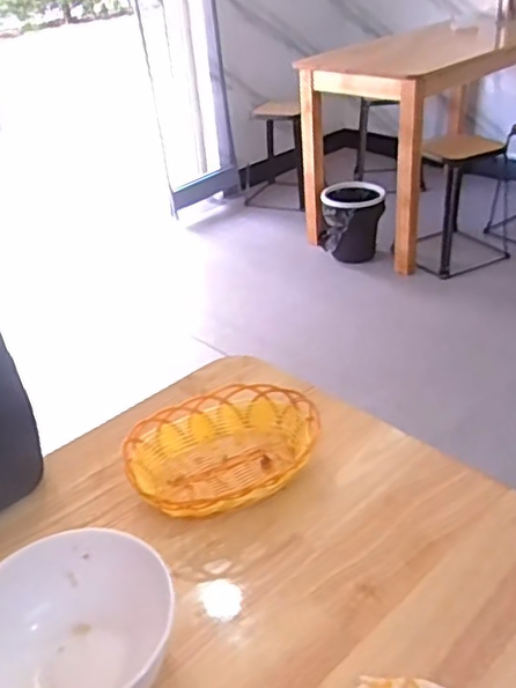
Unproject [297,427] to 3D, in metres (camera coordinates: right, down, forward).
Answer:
(0.040, 0.084, 0.669)

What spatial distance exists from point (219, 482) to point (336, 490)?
0.111 metres

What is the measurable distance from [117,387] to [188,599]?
1684 mm

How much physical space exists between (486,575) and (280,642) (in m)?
0.182

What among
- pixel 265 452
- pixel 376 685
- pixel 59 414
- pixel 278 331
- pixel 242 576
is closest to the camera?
pixel 376 685

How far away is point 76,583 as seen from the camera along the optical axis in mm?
520

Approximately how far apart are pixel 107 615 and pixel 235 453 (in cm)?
21.0

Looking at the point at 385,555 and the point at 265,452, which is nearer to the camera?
the point at 385,555

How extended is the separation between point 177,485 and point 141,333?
1906 mm

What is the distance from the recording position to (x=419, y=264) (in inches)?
113.39

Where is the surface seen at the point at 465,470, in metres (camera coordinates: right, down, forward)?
(0.200, 0.122, 0.641)

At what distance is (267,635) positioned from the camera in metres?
0.502

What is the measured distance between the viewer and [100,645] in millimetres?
495

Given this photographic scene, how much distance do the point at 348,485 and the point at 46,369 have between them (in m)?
1.771

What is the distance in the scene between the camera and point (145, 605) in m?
0.516

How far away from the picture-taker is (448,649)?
48.9cm

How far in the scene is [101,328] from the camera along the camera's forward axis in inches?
99.05

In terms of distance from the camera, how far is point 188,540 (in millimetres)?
599

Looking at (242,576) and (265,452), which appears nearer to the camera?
(242,576)

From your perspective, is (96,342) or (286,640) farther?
(96,342)

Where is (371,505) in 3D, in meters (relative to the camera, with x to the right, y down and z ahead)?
(0.105, 0.149, 0.611)

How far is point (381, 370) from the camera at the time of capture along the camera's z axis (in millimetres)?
2315

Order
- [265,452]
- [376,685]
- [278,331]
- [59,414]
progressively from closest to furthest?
[376,685], [265,452], [59,414], [278,331]
